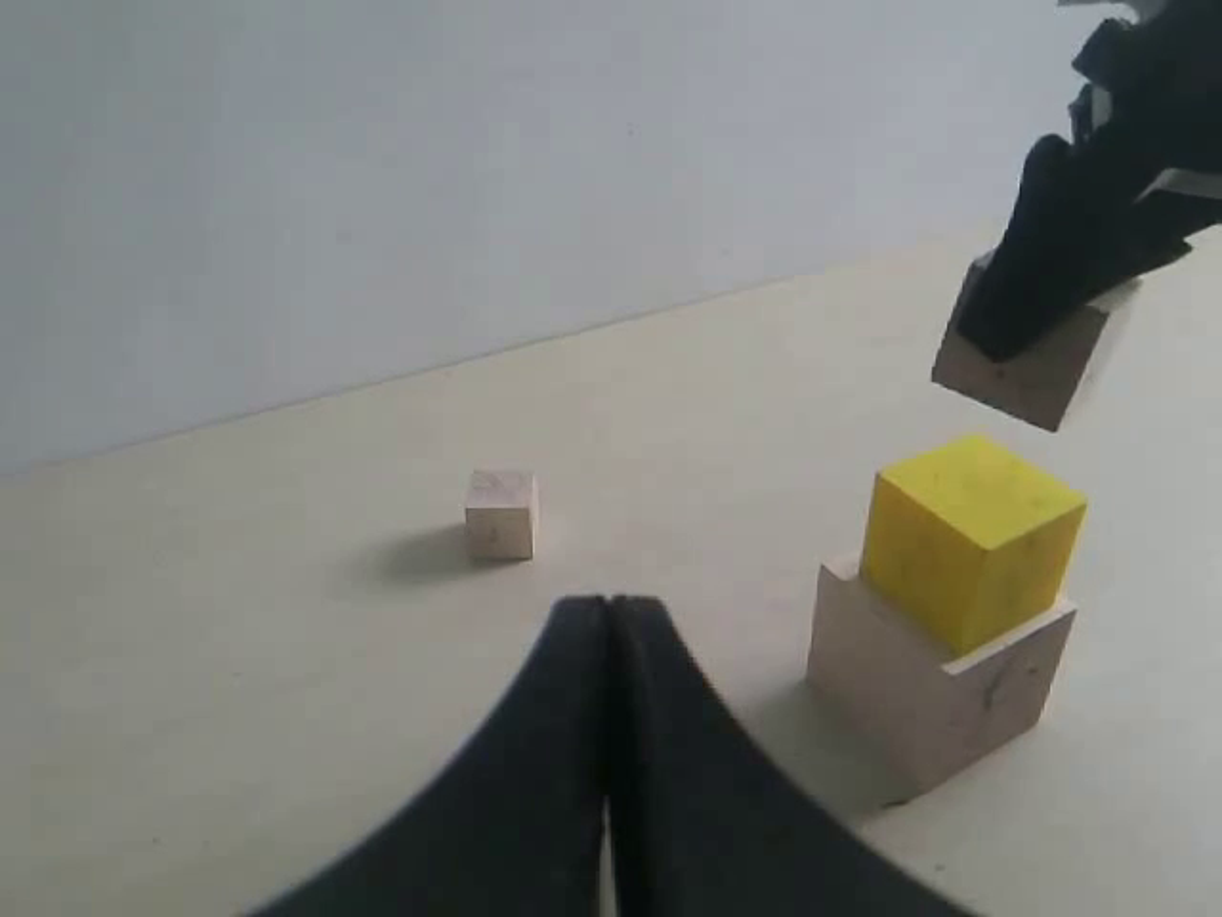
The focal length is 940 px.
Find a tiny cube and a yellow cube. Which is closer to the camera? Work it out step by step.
Tiny cube: pixel (503, 497), depth ≈ 56.0 cm
Yellow cube: pixel (974, 530), depth ≈ 37.3 cm
Depths: 37.3 < 56.0
Answer: yellow cube
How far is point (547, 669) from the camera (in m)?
0.095
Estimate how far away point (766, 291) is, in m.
0.870
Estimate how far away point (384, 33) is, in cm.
62.3
